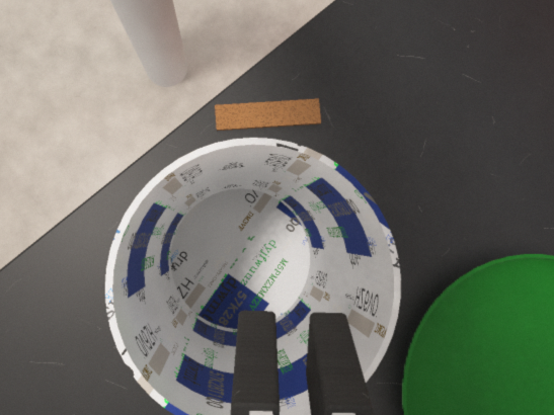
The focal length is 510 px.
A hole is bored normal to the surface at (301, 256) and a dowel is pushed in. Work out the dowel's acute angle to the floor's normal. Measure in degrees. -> Approximately 0°.
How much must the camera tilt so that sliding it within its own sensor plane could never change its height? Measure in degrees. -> Approximately 6°.
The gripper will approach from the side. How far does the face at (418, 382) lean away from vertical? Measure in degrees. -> Approximately 70°.
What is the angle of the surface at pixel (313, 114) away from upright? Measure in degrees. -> Approximately 90°.
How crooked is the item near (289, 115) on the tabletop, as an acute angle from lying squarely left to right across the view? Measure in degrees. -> Approximately 5°.
